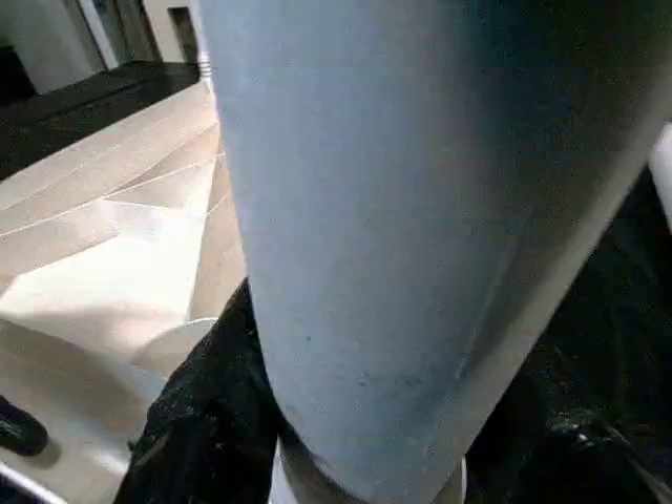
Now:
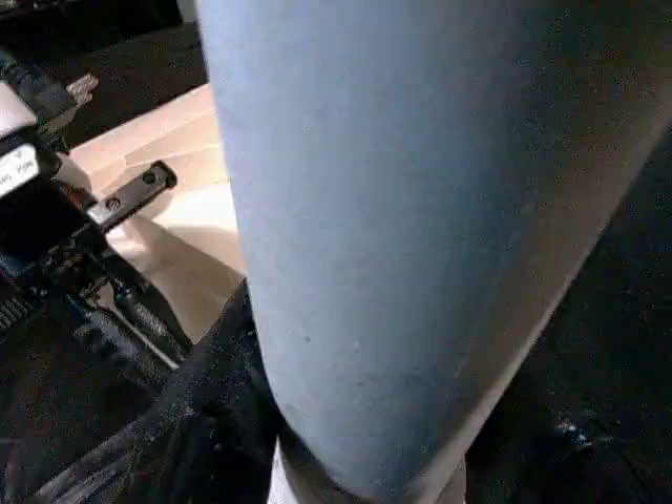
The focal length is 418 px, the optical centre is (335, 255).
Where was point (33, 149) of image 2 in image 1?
out of view
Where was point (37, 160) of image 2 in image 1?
out of view
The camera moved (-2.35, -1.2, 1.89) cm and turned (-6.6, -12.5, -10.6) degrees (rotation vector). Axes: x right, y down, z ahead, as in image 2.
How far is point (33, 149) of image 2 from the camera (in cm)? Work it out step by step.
Match in image 1: out of view, so can't triangulate
Depth ≈ 18.3 cm
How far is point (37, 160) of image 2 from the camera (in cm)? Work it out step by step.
Match in image 1: out of view, so can't triangulate
Depth ≈ 18.2 cm
